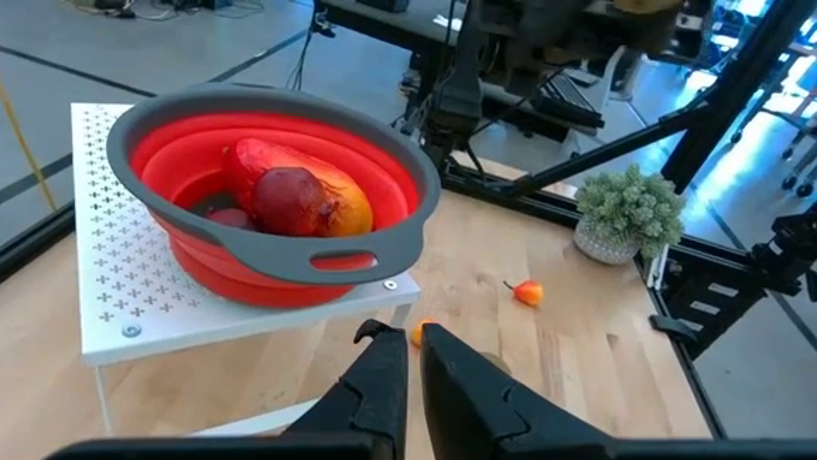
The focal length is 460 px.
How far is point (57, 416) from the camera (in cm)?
34.1
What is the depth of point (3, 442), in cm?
31.9
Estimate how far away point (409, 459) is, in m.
0.379
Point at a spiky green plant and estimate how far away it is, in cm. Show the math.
Pixel: (629, 203)
Opposite edges: (616, 242), (645, 176)
Apparent size = sqrt((645 - 616)^2 + (242 - 176)^2) = 72 px
True size ≈ 9.8 cm
Distance from the camera = focal length * true size / apparent size = 460 * 9.8 / 72 = 62.6 cm
